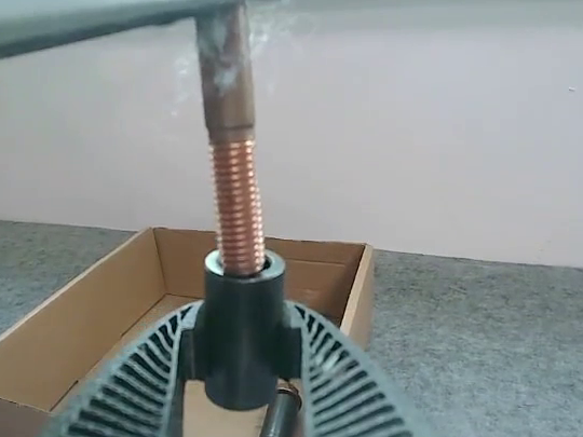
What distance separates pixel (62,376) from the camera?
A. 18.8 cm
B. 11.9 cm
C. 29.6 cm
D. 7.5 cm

C.

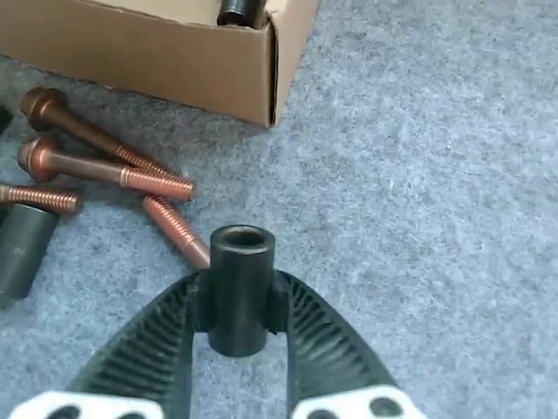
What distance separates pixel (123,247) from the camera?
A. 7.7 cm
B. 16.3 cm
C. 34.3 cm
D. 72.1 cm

B.

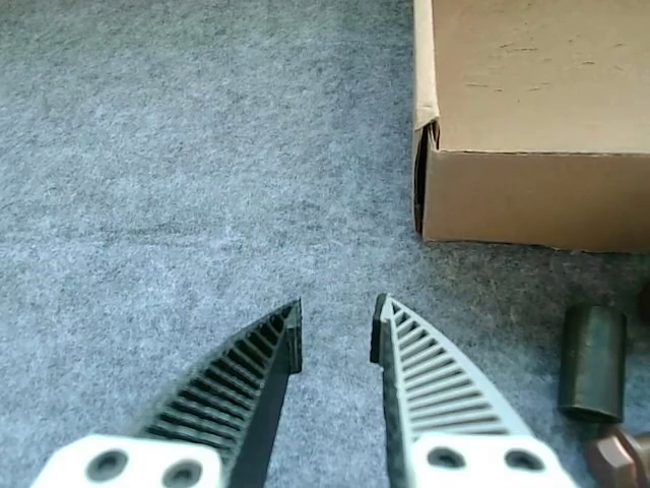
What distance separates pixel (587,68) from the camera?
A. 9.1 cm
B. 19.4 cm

B.

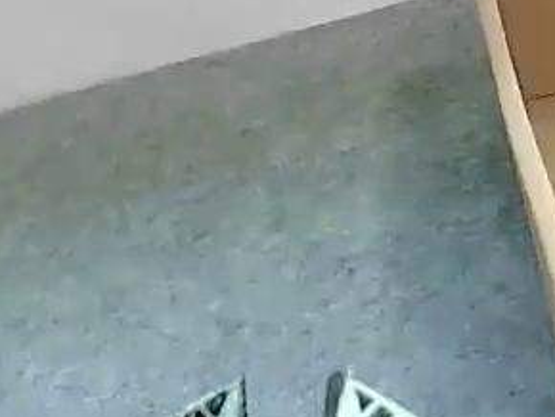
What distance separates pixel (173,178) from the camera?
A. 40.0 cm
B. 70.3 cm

A.

